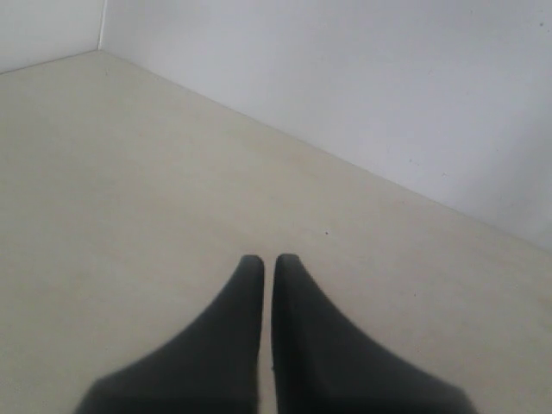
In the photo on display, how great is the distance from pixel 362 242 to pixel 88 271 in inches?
11.04

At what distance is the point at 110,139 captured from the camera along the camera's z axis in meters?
0.48

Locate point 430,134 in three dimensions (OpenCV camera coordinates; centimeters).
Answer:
(21.8, -7.4, 59.6)

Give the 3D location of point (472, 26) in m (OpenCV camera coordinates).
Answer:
(0.239, -0.195, 0.518)

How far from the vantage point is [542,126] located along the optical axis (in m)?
0.55

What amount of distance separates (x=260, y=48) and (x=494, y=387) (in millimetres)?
479

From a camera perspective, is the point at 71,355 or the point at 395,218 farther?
the point at 395,218

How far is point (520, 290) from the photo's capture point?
49.3 centimetres

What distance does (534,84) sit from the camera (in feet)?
1.75

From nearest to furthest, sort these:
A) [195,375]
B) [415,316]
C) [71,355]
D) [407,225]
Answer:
[195,375]
[71,355]
[415,316]
[407,225]

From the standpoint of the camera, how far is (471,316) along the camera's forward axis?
424 millimetres

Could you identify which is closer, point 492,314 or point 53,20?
point 492,314

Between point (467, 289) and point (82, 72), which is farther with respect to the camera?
point (82, 72)

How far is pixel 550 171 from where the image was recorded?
575 mm

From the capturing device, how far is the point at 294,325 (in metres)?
0.08

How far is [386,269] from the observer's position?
44.4cm

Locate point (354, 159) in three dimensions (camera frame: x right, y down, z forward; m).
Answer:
(0.122, -0.043, 0.644)

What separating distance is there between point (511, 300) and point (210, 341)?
0.49 metres

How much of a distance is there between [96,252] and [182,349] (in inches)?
11.82

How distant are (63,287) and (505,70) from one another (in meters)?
0.54

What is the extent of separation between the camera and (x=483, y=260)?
52.3 cm

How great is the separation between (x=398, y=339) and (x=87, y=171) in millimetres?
329

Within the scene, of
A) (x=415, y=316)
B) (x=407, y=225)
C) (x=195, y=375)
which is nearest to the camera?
(x=195, y=375)
